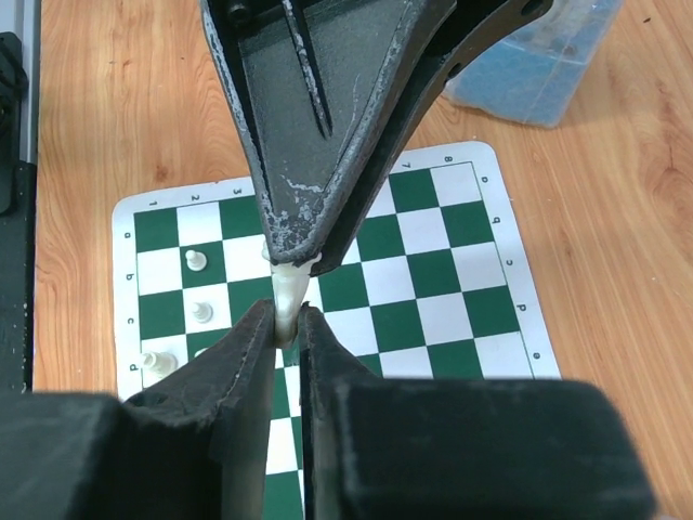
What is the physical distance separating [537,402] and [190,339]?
357 mm

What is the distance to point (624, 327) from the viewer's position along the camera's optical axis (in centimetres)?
37.6

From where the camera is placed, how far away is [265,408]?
12.4 centimetres

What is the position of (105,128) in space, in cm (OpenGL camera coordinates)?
(-22.6, 12.3, -41.5)

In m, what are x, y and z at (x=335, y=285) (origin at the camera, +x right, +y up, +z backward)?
(-0.010, -0.021, -0.377)

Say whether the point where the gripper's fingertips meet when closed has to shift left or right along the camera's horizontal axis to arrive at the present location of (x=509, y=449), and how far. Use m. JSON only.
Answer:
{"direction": "right", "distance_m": 0.030}

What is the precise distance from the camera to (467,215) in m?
0.399

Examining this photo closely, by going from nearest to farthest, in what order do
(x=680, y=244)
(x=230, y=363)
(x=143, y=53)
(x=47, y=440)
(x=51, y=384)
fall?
(x=47, y=440) < (x=230, y=363) < (x=51, y=384) < (x=680, y=244) < (x=143, y=53)

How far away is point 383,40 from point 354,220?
0.050m

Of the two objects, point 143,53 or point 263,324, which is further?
point 143,53

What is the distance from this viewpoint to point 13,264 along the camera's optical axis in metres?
0.373

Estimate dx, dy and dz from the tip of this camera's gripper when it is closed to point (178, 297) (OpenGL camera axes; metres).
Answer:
(-0.118, -0.013, -0.221)

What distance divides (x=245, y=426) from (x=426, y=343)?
29.3 centimetres

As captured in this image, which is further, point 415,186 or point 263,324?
point 415,186

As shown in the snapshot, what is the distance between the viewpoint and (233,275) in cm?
37.6

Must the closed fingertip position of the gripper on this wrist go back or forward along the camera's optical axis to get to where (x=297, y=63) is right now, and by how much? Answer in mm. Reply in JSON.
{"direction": "back", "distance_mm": 18}

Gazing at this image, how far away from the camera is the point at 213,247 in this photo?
38.3cm

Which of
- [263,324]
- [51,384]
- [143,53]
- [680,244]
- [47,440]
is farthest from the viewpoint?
[143,53]

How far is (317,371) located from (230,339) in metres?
0.029

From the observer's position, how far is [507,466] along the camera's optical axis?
1.24 inches

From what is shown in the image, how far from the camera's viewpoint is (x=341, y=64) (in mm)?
126

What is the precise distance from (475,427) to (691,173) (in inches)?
19.05

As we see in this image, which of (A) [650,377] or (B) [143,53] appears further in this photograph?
(B) [143,53]

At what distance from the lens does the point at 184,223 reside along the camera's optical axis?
1.275ft

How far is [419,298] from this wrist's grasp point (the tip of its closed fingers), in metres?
0.241

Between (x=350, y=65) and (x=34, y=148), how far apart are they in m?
0.411

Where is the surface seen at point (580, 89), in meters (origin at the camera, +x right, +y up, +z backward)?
(0.212, 0.155, -0.439)
